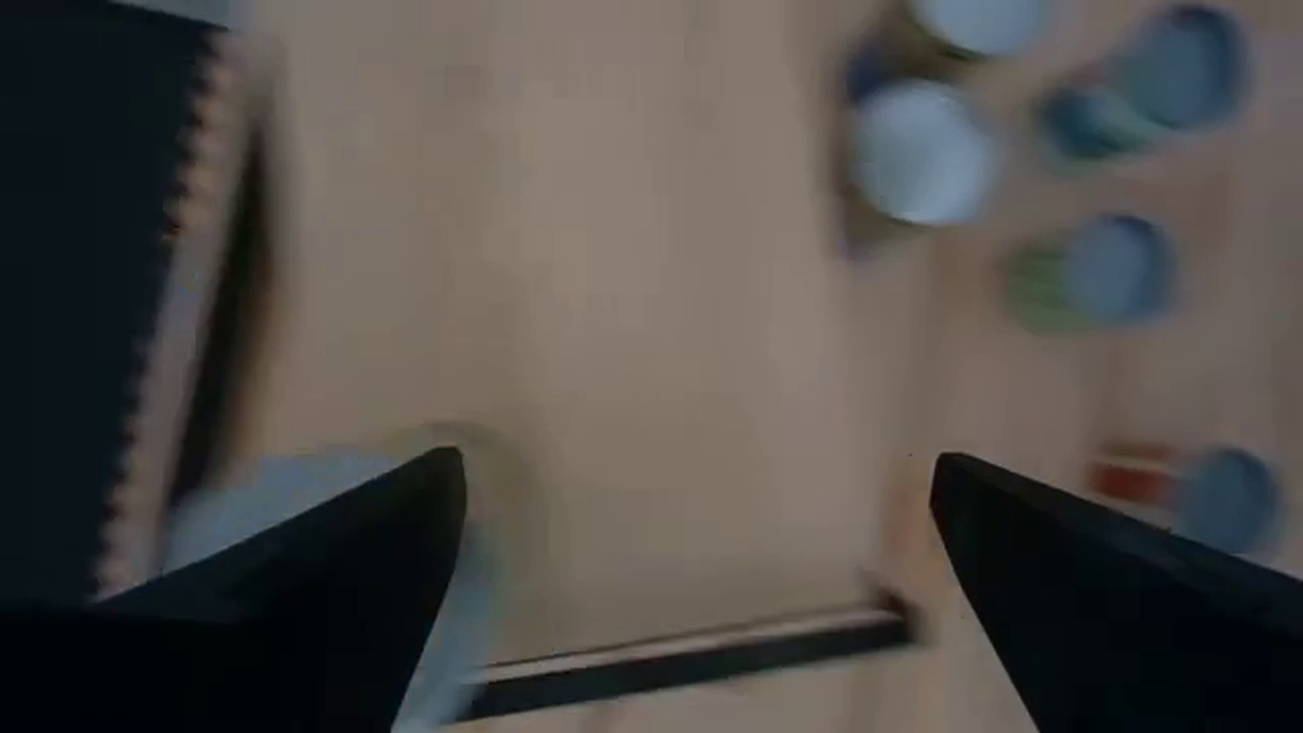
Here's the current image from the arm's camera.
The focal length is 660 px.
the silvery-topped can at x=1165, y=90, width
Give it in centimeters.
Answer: About 5.0 centimeters, judging by the image.
